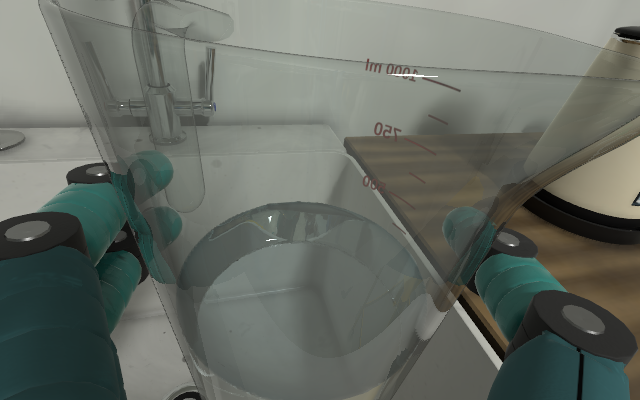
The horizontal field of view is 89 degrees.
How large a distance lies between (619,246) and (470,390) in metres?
0.283

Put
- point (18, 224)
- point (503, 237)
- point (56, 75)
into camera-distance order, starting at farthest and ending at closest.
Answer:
point (56, 75) > point (503, 237) > point (18, 224)

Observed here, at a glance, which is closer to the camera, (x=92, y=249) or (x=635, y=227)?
(x=92, y=249)

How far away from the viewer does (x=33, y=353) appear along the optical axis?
4.3cm

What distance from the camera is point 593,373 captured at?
60 mm

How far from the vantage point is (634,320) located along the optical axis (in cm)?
30.6

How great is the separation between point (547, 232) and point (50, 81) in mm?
708

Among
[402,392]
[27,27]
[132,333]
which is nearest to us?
[402,392]

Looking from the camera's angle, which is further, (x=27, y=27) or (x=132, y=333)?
(x=132, y=333)

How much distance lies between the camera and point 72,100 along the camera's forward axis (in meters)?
0.494

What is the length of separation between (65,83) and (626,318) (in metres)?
0.738

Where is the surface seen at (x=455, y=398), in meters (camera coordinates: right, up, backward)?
(0.124, -0.182, -0.301)

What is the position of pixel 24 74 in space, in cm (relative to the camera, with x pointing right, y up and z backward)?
(-41.5, 17.6, -46.0)

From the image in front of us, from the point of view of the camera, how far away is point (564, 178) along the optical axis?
0.407 metres

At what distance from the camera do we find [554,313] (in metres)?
0.075

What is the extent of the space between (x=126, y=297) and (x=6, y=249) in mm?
39

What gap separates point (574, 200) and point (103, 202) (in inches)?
19.23

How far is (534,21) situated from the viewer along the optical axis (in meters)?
0.621

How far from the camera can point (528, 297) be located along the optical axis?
0.272 feet

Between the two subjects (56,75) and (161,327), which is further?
(161,327)

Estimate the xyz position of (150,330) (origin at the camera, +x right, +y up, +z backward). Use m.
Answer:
(-0.299, -0.230, -0.578)

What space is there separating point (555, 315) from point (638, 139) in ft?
1.348

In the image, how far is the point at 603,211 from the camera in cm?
39.2
